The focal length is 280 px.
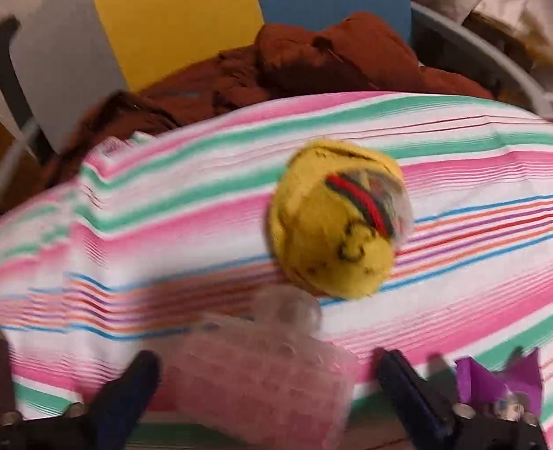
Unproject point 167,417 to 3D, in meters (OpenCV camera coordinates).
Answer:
(-0.052, 0.089, 0.099)

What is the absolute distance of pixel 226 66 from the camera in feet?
1.495

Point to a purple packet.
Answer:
(496, 380)

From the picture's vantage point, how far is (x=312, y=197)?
0.102m

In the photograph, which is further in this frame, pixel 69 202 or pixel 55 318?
pixel 69 202

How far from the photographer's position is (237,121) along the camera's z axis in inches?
7.96

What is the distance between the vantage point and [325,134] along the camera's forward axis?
17.6 centimetres

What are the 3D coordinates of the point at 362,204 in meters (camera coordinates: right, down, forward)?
(0.028, -0.007, 0.086)

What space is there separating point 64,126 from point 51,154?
0.193m

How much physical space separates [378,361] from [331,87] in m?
0.225

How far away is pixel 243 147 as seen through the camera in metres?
0.183

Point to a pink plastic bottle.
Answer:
[264,389]

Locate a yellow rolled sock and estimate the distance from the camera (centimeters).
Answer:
(340,219), 8.8 centimeters

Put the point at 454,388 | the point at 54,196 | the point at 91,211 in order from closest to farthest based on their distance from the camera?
the point at 454,388 → the point at 91,211 → the point at 54,196

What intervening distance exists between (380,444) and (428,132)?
0.190 metres

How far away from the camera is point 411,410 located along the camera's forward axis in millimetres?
65

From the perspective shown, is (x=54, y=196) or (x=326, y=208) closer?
(x=326, y=208)

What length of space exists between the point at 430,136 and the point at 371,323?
136 millimetres

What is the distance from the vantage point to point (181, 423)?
9.7 cm

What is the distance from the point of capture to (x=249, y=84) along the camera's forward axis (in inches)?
16.88
